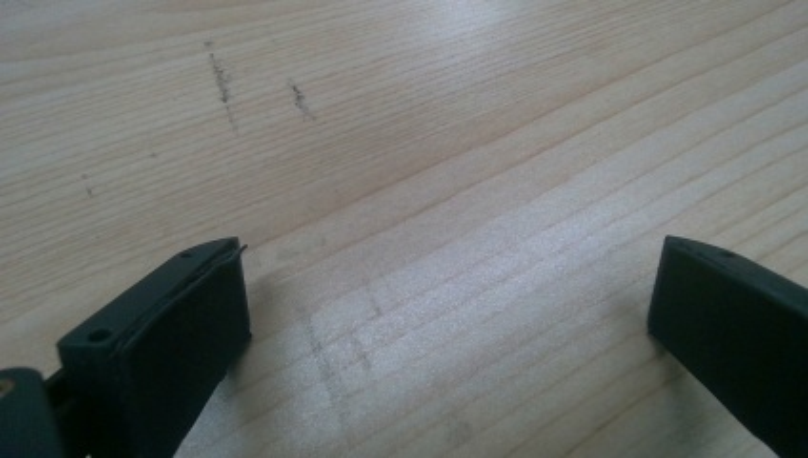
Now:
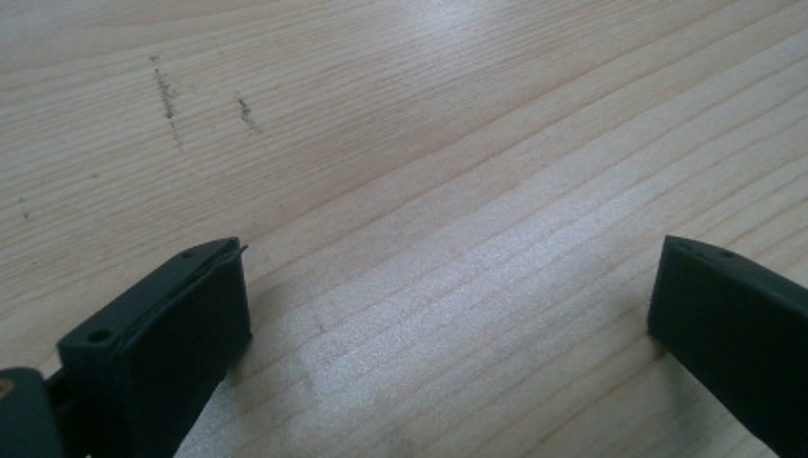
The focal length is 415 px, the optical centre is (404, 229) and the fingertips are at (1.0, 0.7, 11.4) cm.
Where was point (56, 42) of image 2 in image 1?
[114, 26]
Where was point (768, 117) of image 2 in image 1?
out of view
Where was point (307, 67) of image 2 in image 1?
[359, 57]
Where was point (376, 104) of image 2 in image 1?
[428, 94]
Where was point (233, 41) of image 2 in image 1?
[285, 29]
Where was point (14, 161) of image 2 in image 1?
[75, 139]
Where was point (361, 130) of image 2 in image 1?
[413, 120]
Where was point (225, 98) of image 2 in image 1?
[279, 84]
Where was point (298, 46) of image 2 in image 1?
[349, 36]
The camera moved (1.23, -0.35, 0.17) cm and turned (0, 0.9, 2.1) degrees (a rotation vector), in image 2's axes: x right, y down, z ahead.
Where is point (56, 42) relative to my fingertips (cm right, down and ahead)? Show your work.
In image 1: (114, 26)
Lens distortion: small
With the camera's turn undone = (114, 26) rotated by (0, -0.9, -2.1) degrees = (97, 35)
Disparity in x = 97 − 56 = 41 px
Pixels from centre = 97 − 404 = -307 px
Depth = (focal length × move right − pixels from centre × move ahead) / disparity = (415 × 1.23 − (-307) × 0.17) / 41 = (510.45 − (-52.19)) / 41 = 562.64 / 41 = 13.7 cm
Right of the camera = (x − centre x) × depth / focal length = (56 − 404) × 13.7 / 415 = -11.5 cm
Down from the camera = (y − centre y) × depth / focal length = (42 − 229) × 13.7 / 415 = -6.2 cm
From the fingertips = (right, down, depth) − fingertips = (-11.5, -6.2, 13.7) − (1.0, 0.7, 11.4) = (-12.5, -6.9, 2.3) cm
Between the fingers? no
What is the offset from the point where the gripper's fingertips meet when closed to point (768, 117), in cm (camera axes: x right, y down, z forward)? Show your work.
In image 1: out of view, so can't triangulate
Depth ≈ 12.3 cm
Right of the camera = (x − centre x) × depth / focal length = (768 − 404) × 12.3 / 415 = 10.8 cm
Down from the camera = (y − centre y) × depth / focal length = (117 − 229) × 12.3 / 415 = -3.3 cm
From the fingertips = (right, down, depth) − fingertips = (10.8, -3.3, 12.3) − (1.0, 0.7, 11.4) = (9.8, -4.0, 0.9) cm
Between the fingers? no
